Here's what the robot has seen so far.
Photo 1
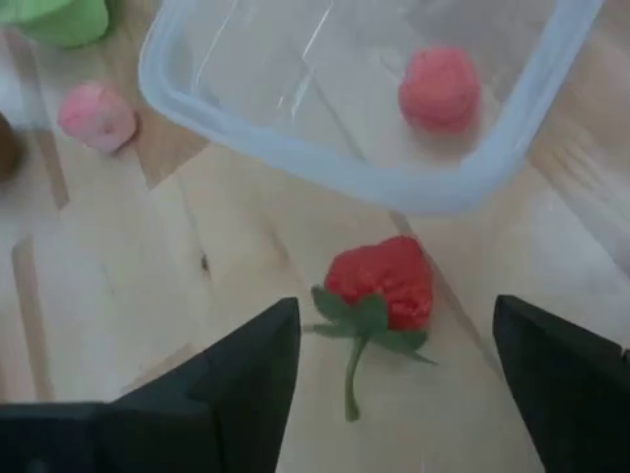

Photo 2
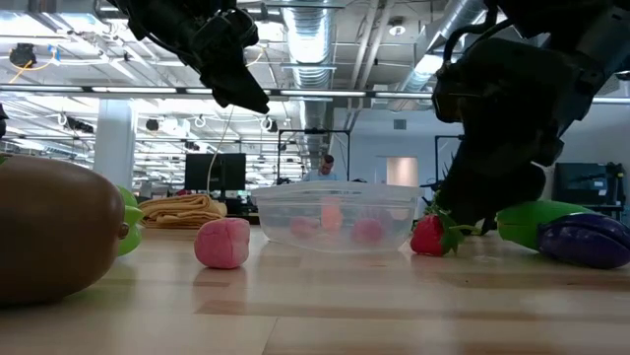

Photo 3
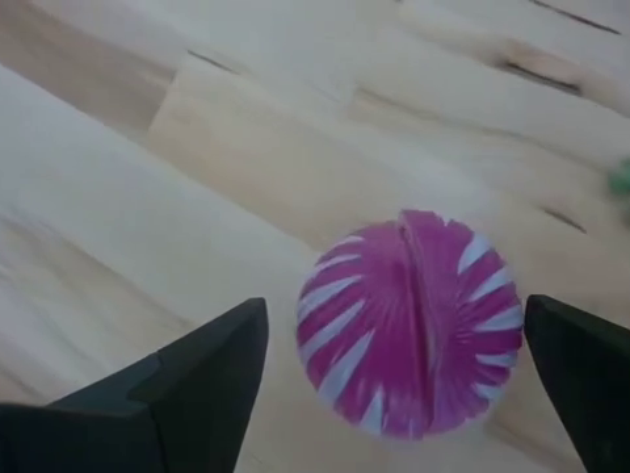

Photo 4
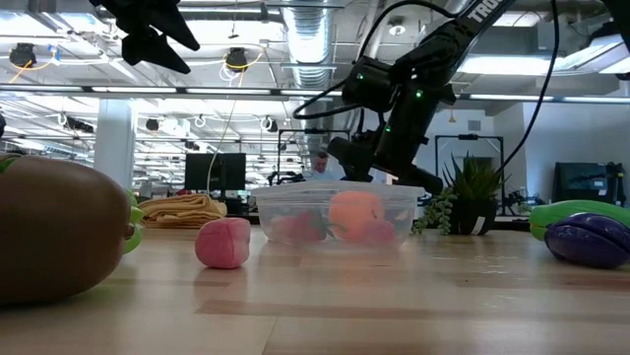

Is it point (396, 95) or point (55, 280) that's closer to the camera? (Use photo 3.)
point (396, 95)
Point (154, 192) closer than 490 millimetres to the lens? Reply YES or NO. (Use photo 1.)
YES
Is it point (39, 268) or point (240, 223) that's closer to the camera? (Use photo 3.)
point (240, 223)
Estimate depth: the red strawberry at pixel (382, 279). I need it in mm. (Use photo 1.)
approximately 118 millimetres
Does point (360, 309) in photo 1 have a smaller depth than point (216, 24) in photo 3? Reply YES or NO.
YES
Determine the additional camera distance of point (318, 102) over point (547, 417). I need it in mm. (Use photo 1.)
approximately 96 millimetres
